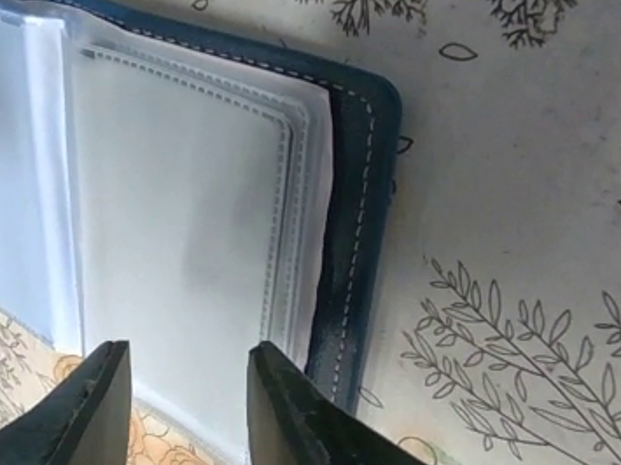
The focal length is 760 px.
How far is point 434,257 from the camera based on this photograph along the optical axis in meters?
0.137

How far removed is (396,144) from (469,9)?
0.025 metres

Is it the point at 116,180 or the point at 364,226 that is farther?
the point at 116,180

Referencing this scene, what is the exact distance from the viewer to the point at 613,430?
0.131 m

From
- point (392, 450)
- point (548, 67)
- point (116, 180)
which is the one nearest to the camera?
point (392, 450)

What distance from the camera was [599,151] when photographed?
0.374 ft

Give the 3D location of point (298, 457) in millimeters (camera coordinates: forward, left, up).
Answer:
(86, 2, -26)

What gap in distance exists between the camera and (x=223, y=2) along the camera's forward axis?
0.139 metres

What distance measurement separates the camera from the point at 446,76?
0.122 metres

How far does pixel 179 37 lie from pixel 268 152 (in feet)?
0.095

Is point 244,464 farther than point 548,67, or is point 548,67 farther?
point 244,464

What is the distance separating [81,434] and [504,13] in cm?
8.2

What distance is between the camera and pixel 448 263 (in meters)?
0.135

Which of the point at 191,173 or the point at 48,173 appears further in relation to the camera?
the point at 48,173

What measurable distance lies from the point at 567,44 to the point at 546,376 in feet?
0.182

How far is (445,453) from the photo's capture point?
0.154 metres

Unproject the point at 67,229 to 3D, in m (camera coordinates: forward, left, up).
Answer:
(0.180, 0.060, 0.001)

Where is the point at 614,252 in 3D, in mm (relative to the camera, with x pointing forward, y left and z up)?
(119, -44, -3)

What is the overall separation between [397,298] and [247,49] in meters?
0.053

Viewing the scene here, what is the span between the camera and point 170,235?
6.27 inches

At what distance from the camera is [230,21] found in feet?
0.458

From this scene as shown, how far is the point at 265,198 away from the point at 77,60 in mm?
51

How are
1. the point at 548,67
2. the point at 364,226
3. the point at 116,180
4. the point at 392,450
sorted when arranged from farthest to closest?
the point at 116,180
the point at 364,226
the point at 548,67
the point at 392,450
